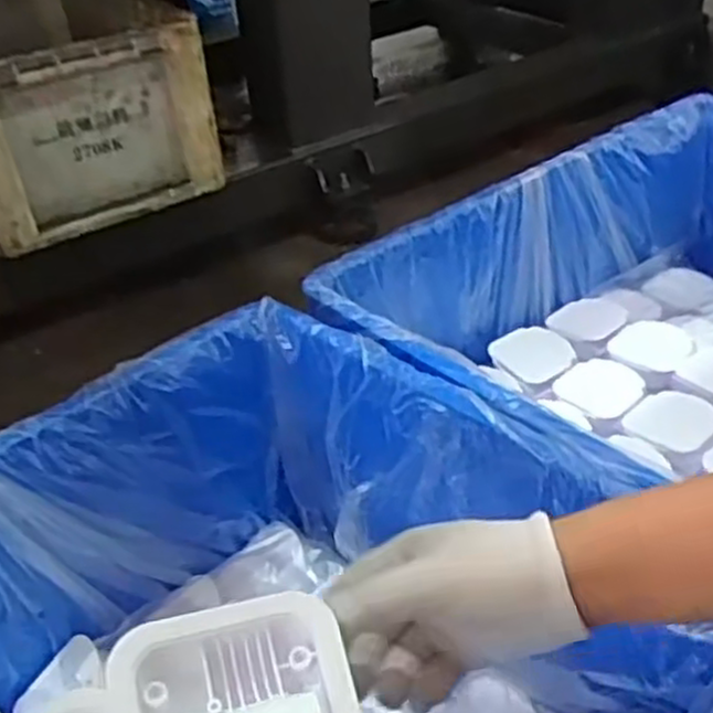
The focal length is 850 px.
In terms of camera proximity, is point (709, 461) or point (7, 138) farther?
point (7, 138)

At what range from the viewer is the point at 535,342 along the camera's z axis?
1.013 m

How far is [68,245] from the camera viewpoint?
1238 millimetres

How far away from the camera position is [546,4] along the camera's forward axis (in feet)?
7.774

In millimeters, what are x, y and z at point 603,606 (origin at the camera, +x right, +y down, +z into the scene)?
(113, 114, 374)

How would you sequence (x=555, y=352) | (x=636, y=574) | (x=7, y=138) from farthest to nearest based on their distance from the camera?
(x=7, y=138), (x=555, y=352), (x=636, y=574)

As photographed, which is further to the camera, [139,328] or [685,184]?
[139,328]

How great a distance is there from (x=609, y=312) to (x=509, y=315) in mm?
138

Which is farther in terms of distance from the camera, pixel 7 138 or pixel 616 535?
pixel 7 138

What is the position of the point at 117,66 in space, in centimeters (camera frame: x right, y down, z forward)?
(-31.7, -38.3, 118.1)

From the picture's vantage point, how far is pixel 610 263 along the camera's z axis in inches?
45.24

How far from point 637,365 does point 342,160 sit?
0.779 meters

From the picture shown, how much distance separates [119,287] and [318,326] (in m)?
0.728

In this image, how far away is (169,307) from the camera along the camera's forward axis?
146.2cm

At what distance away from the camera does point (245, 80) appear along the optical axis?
198.0cm

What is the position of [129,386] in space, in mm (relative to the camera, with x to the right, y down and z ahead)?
(-184, 26, 699)

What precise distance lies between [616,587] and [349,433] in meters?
0.381

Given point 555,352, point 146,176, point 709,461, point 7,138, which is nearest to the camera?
point 709,461

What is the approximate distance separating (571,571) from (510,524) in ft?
0.117

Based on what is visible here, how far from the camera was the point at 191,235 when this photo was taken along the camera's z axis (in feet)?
4.641

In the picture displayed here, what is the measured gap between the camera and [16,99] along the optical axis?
112.2 centimetres

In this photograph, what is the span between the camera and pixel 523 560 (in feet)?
1.215

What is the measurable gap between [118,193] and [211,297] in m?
0.274
